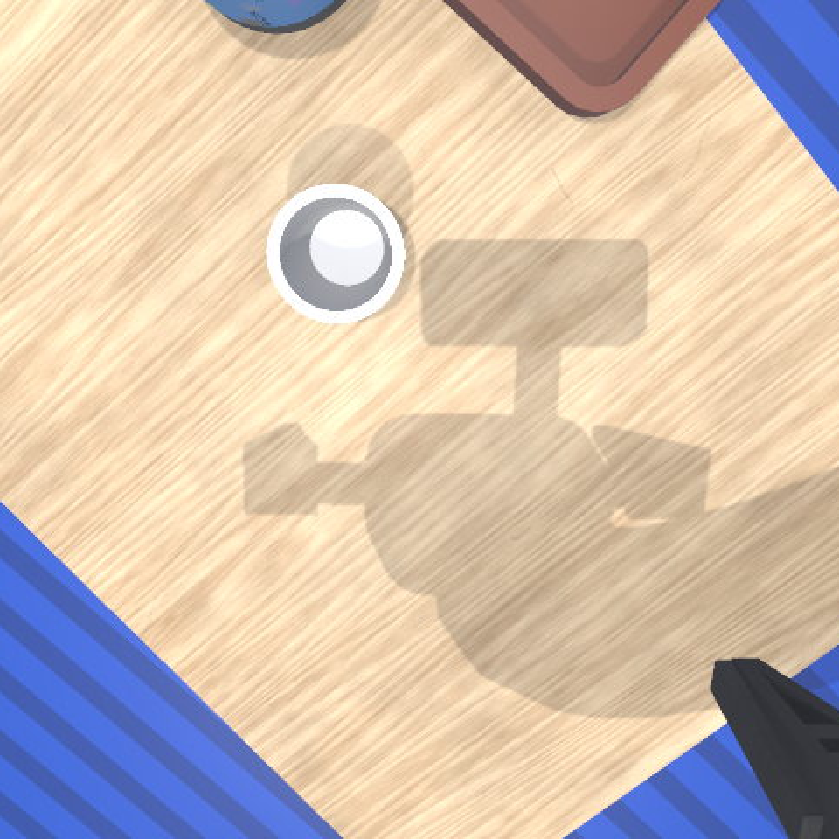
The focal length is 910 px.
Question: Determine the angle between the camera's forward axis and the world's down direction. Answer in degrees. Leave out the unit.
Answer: 14

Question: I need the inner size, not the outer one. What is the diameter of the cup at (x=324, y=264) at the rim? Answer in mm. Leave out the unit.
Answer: 39

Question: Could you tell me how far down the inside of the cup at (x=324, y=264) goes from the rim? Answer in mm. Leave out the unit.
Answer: 38

